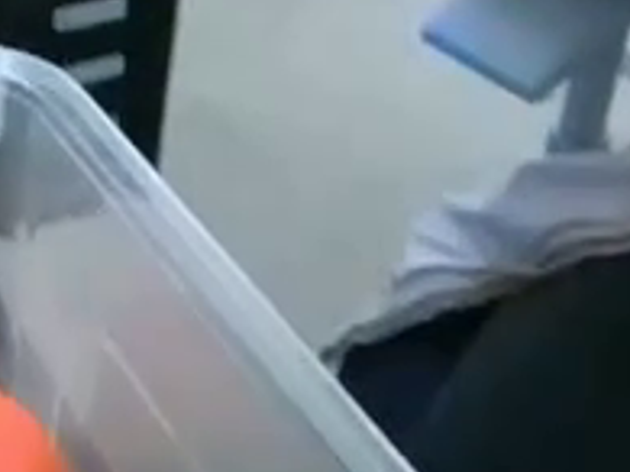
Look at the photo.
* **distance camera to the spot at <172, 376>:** 9.8 in
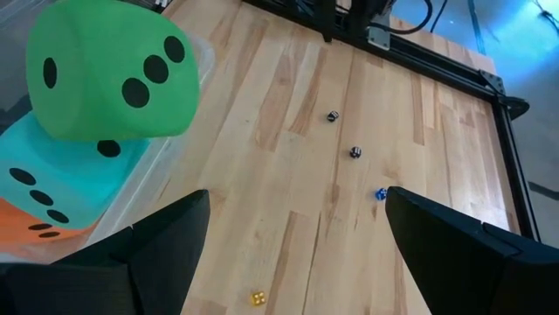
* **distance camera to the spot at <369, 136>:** 19.8 in
